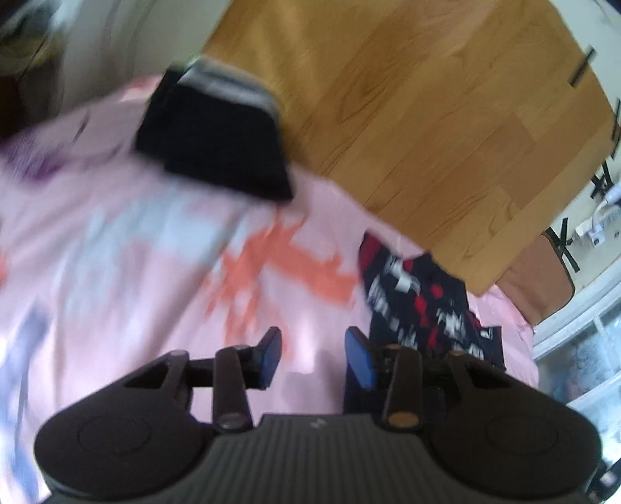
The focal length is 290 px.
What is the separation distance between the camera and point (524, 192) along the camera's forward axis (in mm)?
460

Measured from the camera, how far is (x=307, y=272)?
1.044ft

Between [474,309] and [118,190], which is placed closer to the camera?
[118,190]

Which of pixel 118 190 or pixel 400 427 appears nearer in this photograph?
pixel 400 427

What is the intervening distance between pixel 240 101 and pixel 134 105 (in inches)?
6.64

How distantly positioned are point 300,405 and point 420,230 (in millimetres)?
435

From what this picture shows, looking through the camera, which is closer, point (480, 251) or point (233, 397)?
point (233, 397)

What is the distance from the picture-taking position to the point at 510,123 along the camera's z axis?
380 mm

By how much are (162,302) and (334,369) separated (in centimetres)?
16.0

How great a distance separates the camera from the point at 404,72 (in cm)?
35.9

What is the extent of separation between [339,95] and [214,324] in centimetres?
37.9

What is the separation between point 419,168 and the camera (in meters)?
0.47

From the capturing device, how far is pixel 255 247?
0.29 meters

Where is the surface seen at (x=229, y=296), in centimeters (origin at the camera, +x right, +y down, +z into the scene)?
(-7.5, 2.6, 23.8)

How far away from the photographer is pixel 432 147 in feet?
1.44

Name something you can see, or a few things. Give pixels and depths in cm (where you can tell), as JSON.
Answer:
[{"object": "pink printed sheet", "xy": [117, 251], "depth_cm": 19.3}, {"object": "wall", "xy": [584, 259]}, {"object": "wooden floor", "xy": [408, 97], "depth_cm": 38.7}, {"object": "grey-white striped band", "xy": [231, 88]}]

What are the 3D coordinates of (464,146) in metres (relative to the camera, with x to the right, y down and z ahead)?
(0.251, -0.206, 0.426)

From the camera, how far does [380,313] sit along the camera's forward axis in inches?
13.28
